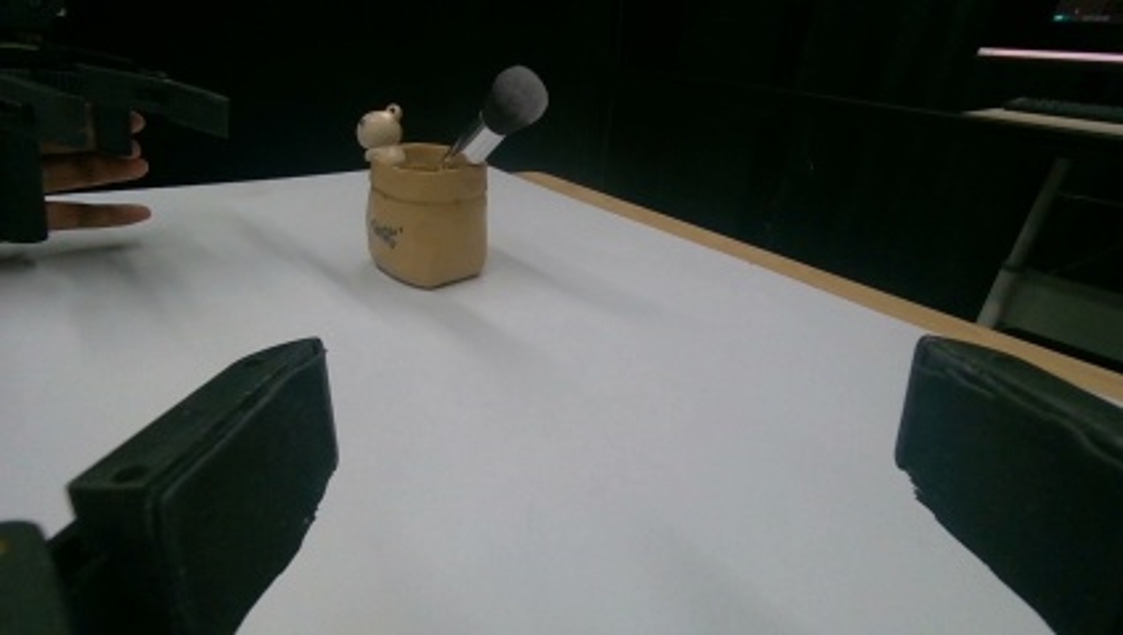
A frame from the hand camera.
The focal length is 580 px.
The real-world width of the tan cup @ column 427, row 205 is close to 7.3 centimeters.
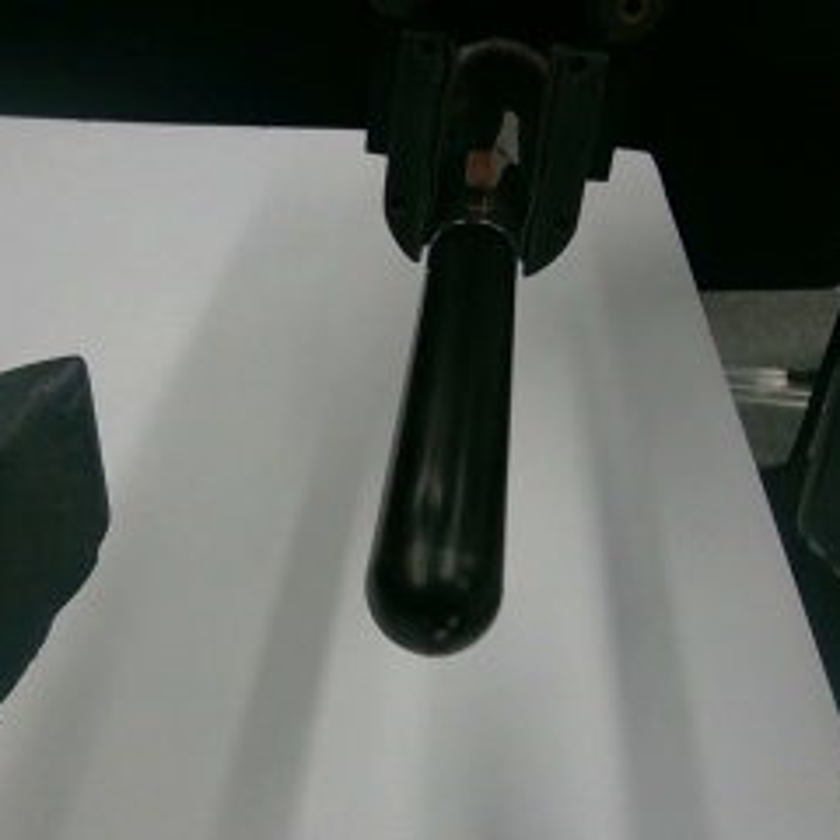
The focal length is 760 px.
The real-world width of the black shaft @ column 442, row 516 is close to 1.5 centimeters.
